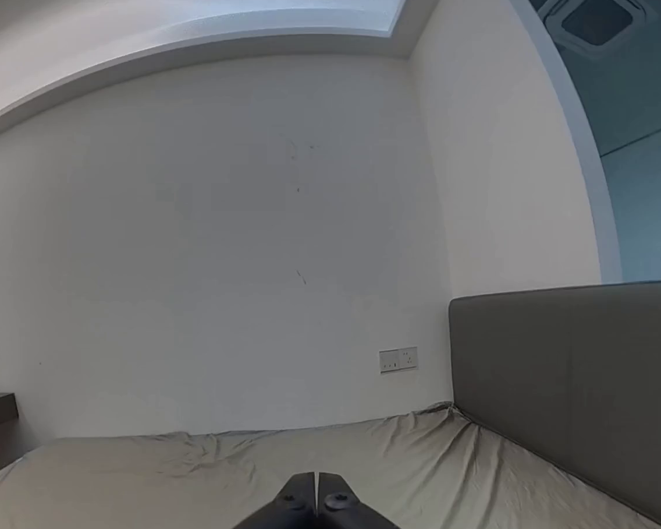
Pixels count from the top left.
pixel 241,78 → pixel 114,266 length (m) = 1.1
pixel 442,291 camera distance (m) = 1.5
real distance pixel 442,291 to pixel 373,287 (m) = 0.3
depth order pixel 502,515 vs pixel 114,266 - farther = pixel 114,266
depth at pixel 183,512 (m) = 0.6
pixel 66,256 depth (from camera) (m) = 1.3
